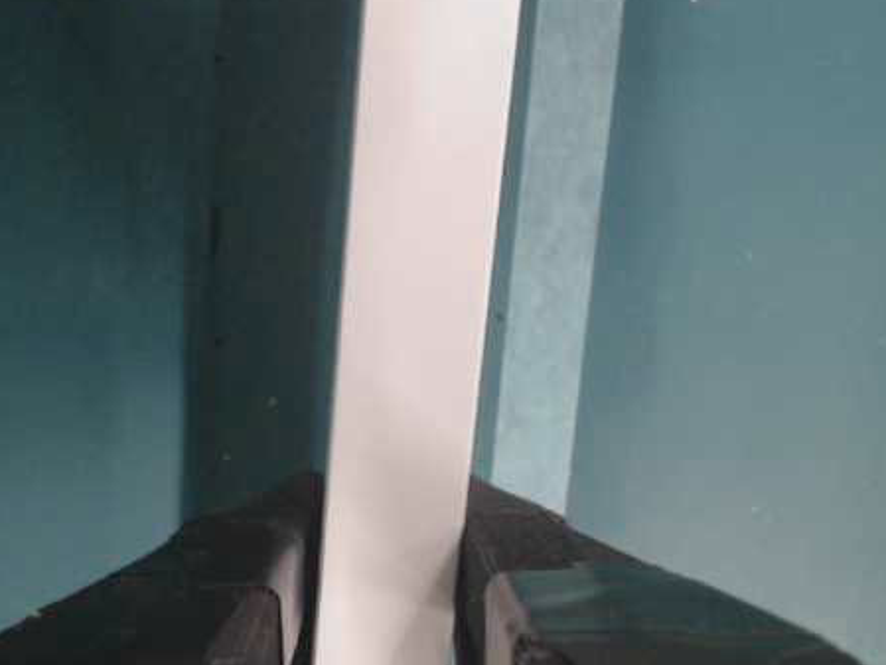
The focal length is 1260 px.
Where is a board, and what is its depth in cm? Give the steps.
Location: (425, 281)
Opposite edges: (332, 424), (473, 435)
Span in the image = √((473 - 332)² + (435 - 424)²) = 141 px
Real span ≈ 1.4 cm
Depth = focal length · real span / span in the image = 1260 · 1.4 / 141 = 12.5 cm
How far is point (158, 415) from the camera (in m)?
0.166
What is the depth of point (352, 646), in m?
0.127
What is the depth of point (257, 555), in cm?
10.8
